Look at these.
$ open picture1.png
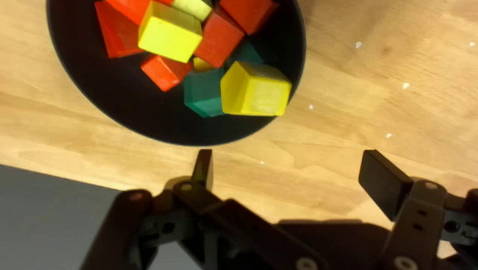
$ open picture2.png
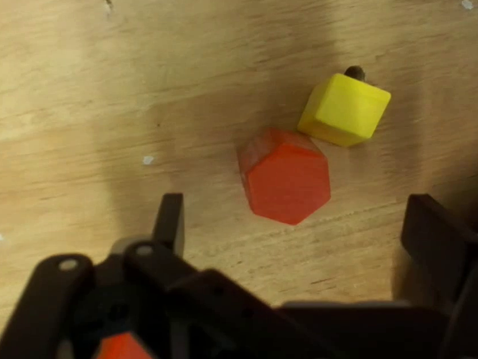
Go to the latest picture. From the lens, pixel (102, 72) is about 7.1 inches away.
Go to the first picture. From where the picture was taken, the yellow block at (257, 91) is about 7.3 inches away.
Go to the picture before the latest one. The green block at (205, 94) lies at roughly 9.1 inches from the camera.
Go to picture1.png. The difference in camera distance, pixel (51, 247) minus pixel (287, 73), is 14.4 inches.
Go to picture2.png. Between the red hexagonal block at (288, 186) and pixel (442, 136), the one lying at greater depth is pixel (442, 136).
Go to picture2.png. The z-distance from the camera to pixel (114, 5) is 6.7 inches.
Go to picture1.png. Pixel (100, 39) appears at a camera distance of 8.4 inches.
